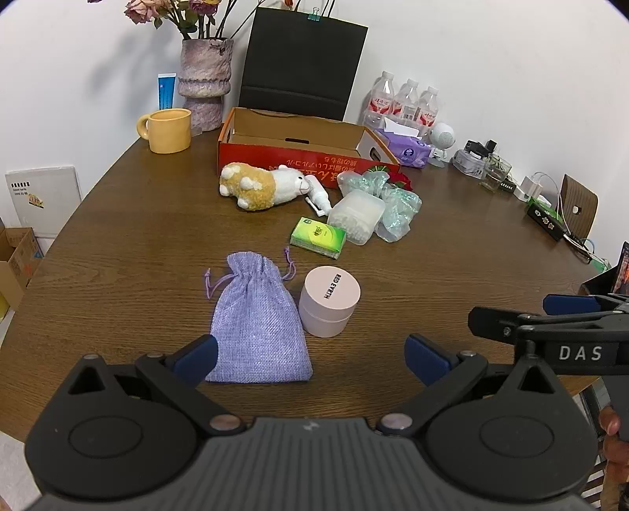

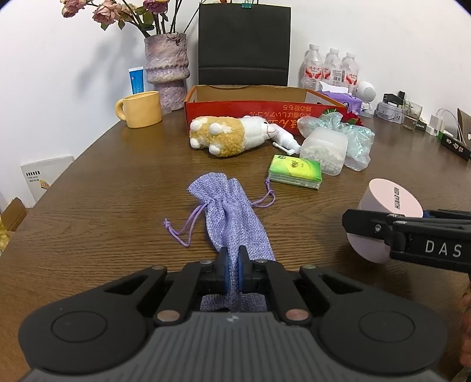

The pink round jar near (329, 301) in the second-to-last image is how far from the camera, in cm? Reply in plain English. From the lens, the pink round jar near (329, 301) in the second-to-last image is about 26.8 cm away.
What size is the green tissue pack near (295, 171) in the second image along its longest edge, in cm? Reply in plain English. The length of the green tissue pack near (295, 171) in the second image is about 6.7 cm.
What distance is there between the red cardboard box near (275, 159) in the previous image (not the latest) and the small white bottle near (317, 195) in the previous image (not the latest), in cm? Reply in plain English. The distance separating the red cardboard box near (275, 159) in the previous image (not the latest) and the small white bottle near (317, 195) in the previous image (not the latest) is roughly 9.6 cm.
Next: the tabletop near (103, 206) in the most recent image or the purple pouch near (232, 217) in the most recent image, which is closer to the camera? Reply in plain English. Weighing the tabletop near (103, 206) in the most recent image against the purple pouch near (232, 217) in the most recent image for camera distance, the nearer is the purple pouch.
